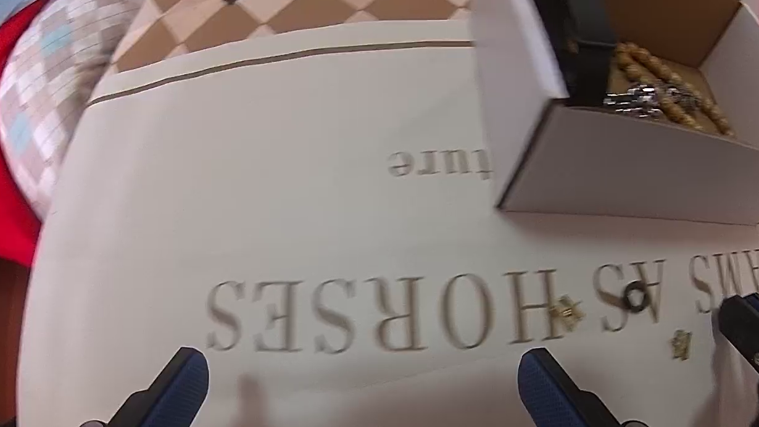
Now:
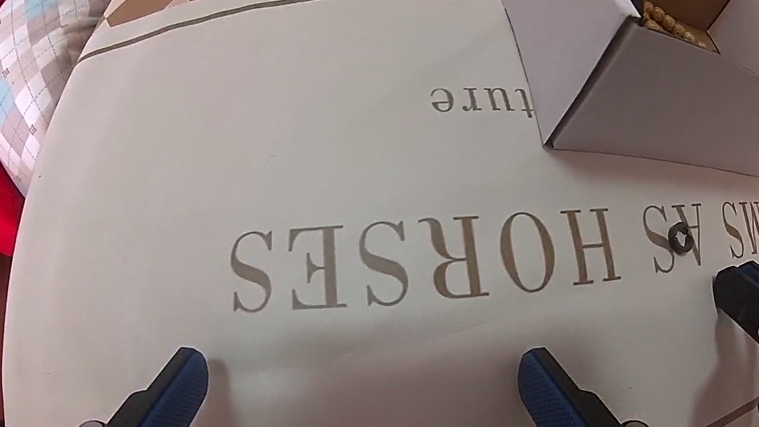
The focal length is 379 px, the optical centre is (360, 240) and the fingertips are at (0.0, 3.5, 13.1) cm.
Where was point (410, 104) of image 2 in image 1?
[372, 166]
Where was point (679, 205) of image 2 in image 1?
[638, 262]
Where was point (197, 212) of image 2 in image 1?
[183, 260]
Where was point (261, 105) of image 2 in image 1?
[241, 164]
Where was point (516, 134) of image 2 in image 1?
[469, 196]
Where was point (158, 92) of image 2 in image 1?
[156, 145]
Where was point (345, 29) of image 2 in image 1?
[320, 91]
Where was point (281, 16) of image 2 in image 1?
[265, 73]
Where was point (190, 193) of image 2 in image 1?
[178, 242]
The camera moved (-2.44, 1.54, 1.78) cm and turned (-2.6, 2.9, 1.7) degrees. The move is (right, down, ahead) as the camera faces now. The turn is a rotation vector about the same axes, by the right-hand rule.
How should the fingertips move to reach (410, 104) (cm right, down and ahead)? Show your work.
In image 1: (372, 166)
Lens distortion: small
Without the rotation = (372, 166) rotated by (2.6, -2.9, -1.7) degrees = (350, 148)
Disparity in x = 350 - 410 = -60 px
Pixels from centre = 350 - 360 = -10 px
Depth = (focal length * move right - pixels from centre * move ahead) / disparity = (379 * (-2.44) - (-10) * 1.78) / (-60) = (-924.76 - (-17.8)) / (-60) = -906.96 / (-60) = 15.1 cm
Right of the camera: about 2.1 cm
Down from the camera: about -5.7 cm
From the fingertips = (right, down, depth) - fingertips = (2.1, -5.7, 15.1) - (0.0, 3.5, 13.1) = (2.1, -9.2, 2.0) cm
Would closing now pinch that exact spot? no
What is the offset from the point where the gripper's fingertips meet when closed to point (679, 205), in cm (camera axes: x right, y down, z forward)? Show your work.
In image 1: (638, 262)
Lens distortion: too large to triangulate
Estimated depth: about 12.4 cm
Right of the camera: about 14.2 cm
Down from the camera: about -1.5 cm
From the fingertips = (right, down, depth) - fingertips = (14.2, -1.5, 12.4) - (0.0, 3.5, 13.1) = (14.2, -5.0, -0.7) cm
Would closing now pinch that exact spot? no
